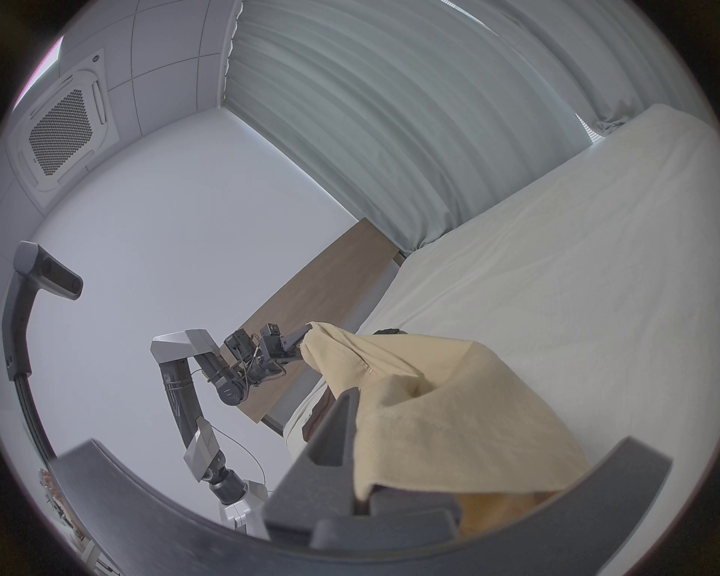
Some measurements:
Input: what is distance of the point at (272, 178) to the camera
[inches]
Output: Maybe 52.4 inches.
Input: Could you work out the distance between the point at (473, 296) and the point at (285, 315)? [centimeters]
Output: Roughly 90.8 centimeters in a straight line.
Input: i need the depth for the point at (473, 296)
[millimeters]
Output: It's roughly 528 millimeters from the lens.
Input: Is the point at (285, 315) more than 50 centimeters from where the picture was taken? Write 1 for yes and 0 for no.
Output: 1
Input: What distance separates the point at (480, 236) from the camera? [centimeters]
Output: About 78.5 centimeters.
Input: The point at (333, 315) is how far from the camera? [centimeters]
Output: Estimated at 114.4 centimeters.
